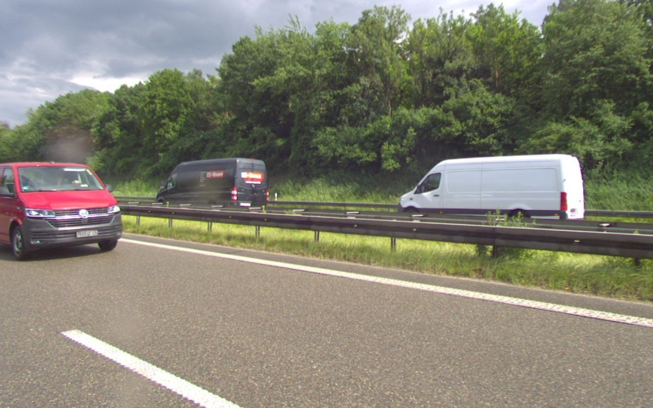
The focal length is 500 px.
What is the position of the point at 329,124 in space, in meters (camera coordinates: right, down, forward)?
(0.31, -7.77, 49.44)

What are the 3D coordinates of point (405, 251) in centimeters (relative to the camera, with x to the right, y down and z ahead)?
(155, 90, 973)

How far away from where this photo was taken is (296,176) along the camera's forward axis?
62.8 feet

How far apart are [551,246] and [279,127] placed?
48812 millimetres

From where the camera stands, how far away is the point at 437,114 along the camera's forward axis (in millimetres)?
38966

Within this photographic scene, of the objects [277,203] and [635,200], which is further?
[277,203]

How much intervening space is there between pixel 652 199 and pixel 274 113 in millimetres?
43968

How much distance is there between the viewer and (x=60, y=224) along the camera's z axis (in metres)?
10.9

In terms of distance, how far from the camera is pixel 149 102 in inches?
2721

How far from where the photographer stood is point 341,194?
42613 mm

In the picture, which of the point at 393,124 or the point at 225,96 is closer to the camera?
the point at 393,124

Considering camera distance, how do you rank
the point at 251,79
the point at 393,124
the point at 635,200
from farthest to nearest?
1. the point at 251,79
2. the point at 393,124
3. the point at 635,200

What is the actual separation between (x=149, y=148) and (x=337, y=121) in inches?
1289

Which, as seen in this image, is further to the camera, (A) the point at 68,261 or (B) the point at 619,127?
(B) the point at 619,127

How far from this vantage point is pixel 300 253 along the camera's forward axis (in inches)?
392

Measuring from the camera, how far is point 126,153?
77.5m

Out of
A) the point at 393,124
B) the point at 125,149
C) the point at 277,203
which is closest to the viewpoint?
the point at 277,203

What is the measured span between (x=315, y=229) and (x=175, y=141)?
59.7m

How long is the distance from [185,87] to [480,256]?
65.9 metres

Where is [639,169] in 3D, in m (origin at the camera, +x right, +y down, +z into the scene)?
(9.18, -0.98, 14.25)

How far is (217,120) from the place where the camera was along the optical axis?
74.1 meters

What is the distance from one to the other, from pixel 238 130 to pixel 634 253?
5736cm

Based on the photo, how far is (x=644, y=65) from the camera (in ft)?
101
